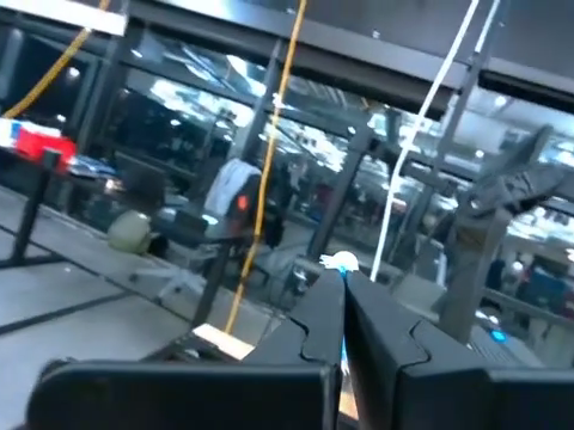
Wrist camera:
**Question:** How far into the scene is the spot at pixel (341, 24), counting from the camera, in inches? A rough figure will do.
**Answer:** 125

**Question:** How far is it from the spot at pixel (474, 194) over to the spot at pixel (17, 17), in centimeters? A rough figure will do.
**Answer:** 501

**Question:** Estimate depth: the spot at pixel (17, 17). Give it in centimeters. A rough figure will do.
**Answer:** 402

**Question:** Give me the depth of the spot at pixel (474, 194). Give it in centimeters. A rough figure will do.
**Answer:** 51

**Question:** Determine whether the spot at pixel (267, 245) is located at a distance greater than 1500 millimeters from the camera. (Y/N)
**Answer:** Y

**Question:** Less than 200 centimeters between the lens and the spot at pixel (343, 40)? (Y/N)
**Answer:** N

